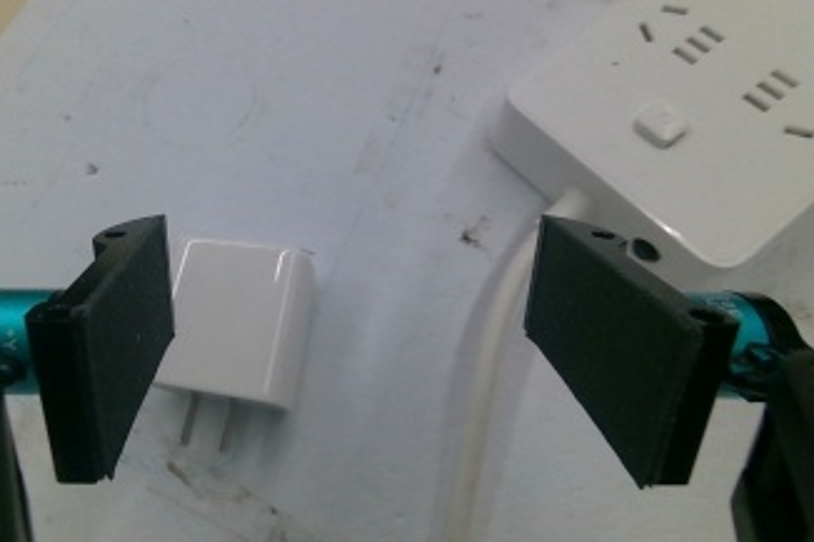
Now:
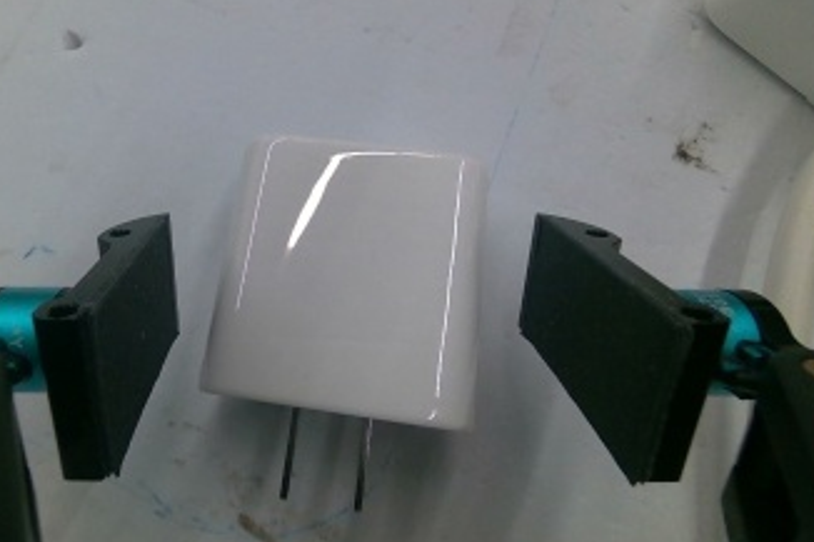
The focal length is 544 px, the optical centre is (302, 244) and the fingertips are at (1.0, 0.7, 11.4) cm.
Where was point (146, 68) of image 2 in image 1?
[134, 187]
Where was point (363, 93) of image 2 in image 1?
[265, 202]
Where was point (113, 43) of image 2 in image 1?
[116, 170]
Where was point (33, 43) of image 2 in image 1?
[68, 171]
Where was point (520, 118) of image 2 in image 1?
[363, 216]
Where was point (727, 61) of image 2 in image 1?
[503, 174]
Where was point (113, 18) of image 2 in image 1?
[117, 154]
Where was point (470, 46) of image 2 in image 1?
[336, 168]
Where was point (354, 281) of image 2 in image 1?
[223, 320]
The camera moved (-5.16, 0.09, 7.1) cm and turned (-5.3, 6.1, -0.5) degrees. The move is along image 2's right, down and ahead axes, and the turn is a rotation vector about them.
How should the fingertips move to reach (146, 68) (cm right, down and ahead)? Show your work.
Match in image 1: (134, 187)
Lens distortion: small
Without the rotation = (134, 187) rotated by (5.3, -6.1, 0.5) degrees = (66, 130)
Parallax in x = 66 - 146 = -80 px
Pixels from centre = 66 - 302 = -236 px
Depth = (focal length * move right - pixels from centre * move ahead) / parallax = (544 * (-5.16) - (-236) * 7.1) / (-80) = (-2807.04 - (-1675.6)) / (-80) = -1131.44 / (-80) = 14.1 cm
Right of the camera = (x - centre x) * depth / focal length = (146 - 302) * 14.1 / 544 = -4.0 cm
Down from the camera = (y - centre y) * depth / focal length = (68 - 244) * 14.1 / 544 = -4.6 cm
Offset = (right, down, depth) - fingertips = (-4.0, -4.6, 14.1) - (1.0, 0.7, 11.4) = (-5.0, -5.3, 2.7) cm
Would the fingertips close on that exact spot? no
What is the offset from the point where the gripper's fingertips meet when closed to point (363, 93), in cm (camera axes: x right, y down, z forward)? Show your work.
Match in image 1: (265, 202)
Lens distortion: small
Without the rotation = (265, 202) rotated by (5.3, -6.1, 0.5) degrees = (206, 149)
Parallax in x = 206 - 363 = -157 px
Pixels from centre = 206 - 302 = -96 px
Depth = (focal length * move right - pixels from centre * move ahead) / parallax = (544 * (-5.16) - (-96) * 7.1) / (-157) = (-2807.04 - (-681.6)) / (-157) = -2125.44 / (-157) = 13.5 cm
Right of the camera = (x - centre x) * depth / focal length = (363 - 302) * 13.5 / 544 = 1.5 cm
Down from the camera = (y - centre y) * depth / focal length = (93 - 244) * 13.5 / 544 = -3.7 cm
Offset = (right, down, depth) - fingertips = (1.5, -3.7, 13.5) - (1.0, 0.7, 11.4) = (0.5, -4.4, 2.1) cm
Would the fingertips close on that exact spot? no
